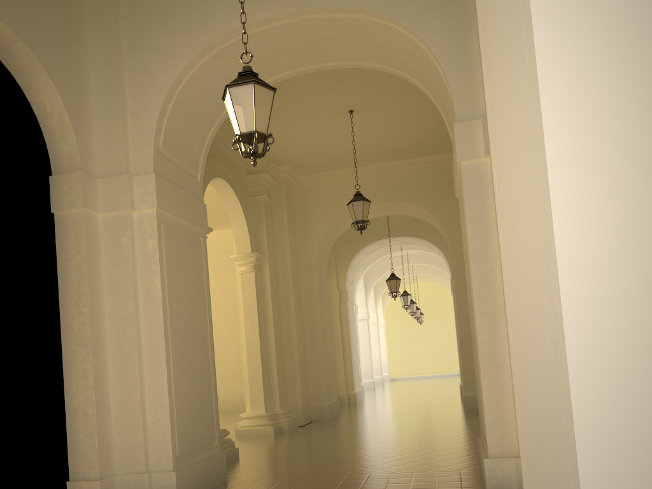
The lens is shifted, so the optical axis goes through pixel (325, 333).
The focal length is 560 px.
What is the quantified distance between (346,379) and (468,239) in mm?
13671

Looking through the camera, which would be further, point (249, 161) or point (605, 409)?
point (249, 161)

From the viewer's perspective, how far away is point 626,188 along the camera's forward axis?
1471 mm

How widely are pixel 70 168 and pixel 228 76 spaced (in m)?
2.39

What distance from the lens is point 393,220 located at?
19.2 m

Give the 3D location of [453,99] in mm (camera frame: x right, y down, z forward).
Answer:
(1379, -2532, 6021)

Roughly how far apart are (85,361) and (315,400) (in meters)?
8.99

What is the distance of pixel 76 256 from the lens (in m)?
6.50

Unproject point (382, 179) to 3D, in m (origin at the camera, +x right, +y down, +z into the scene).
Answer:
(1.49, -4.08, 14.76)

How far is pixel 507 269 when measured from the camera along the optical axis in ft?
8.63

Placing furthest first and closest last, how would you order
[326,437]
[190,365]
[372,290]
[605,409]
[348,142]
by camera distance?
[372,290] > [348,142] > [326,437] > [190,365] > [605,409]

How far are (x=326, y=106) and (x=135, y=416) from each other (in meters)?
7.40

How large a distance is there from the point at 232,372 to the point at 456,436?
11.6m

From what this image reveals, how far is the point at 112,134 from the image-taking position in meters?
6.79

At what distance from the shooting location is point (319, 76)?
9.87 m

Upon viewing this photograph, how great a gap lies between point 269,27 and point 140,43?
1611 millimetres

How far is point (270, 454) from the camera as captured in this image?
9.85 m

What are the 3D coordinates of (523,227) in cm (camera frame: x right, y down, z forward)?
(72, -39, 204)

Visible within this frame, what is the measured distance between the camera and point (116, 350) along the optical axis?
6.69 meters

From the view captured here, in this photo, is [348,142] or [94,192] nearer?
[94,192]

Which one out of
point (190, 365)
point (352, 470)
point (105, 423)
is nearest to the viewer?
point (105, 423)

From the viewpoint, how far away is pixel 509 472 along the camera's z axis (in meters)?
5.73

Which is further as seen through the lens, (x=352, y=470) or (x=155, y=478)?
(x=352, y=470)
